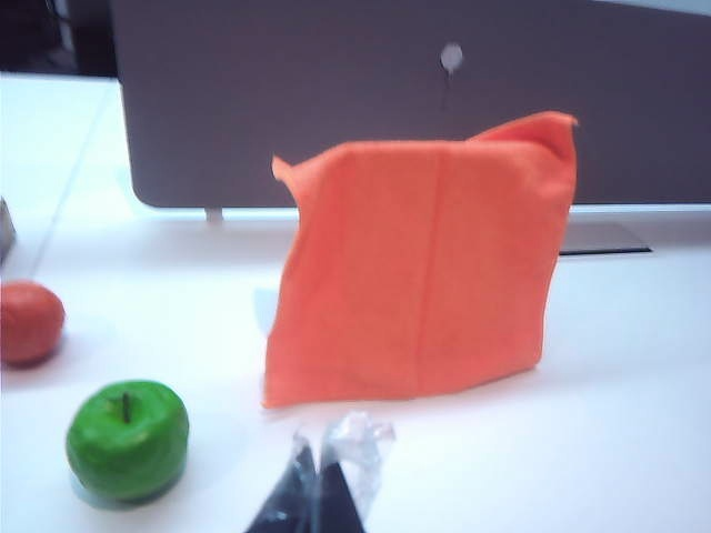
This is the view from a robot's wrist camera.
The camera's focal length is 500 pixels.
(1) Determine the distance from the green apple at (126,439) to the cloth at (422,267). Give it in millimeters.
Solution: 272 mm
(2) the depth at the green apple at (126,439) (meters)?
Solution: 0.331 m
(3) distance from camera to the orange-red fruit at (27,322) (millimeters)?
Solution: 426 mm
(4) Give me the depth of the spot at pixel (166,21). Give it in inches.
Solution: 22.2 in
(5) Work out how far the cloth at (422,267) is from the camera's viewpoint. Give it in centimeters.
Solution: 46.4 cm
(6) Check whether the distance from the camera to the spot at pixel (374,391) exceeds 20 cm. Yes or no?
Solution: yes
